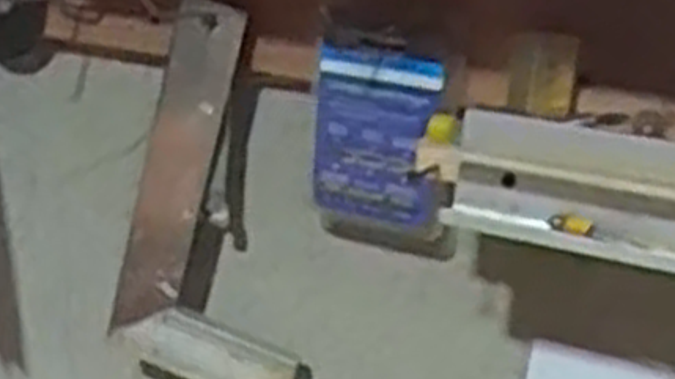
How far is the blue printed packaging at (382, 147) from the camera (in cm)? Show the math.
Edges: (380, 47), (382, 229)
True span ~ 10.9 cm
Apparent span = sqrt((382 - 380)**2 + (229 - 47)**2) = 182 px
Focal length ~ 1240 px
Depth = focal length * true span / apparent span = 1240 * 10.9 / 182 = 74.3 cm
